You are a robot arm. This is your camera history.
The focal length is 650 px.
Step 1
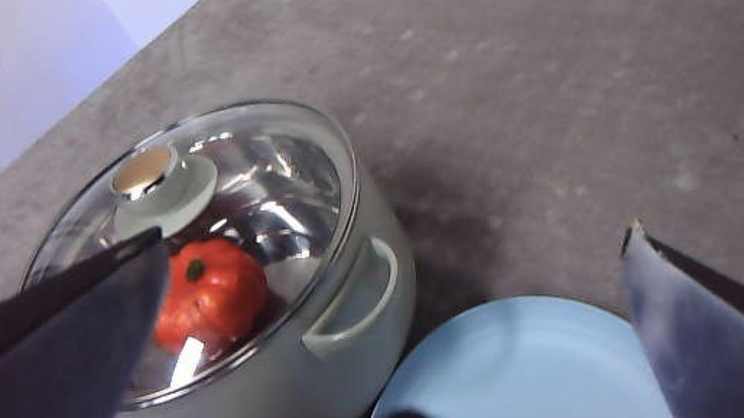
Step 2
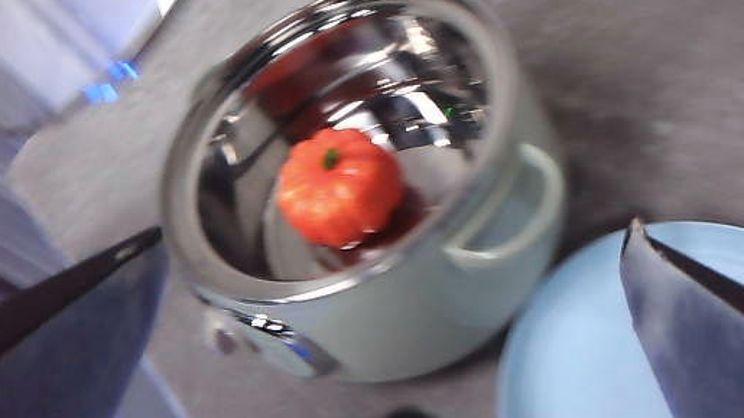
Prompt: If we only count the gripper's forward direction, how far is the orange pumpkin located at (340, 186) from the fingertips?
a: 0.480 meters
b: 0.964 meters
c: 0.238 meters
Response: c

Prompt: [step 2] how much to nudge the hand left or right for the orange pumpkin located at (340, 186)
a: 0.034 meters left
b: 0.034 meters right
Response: a

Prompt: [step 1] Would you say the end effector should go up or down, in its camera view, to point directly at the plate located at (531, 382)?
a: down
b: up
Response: a

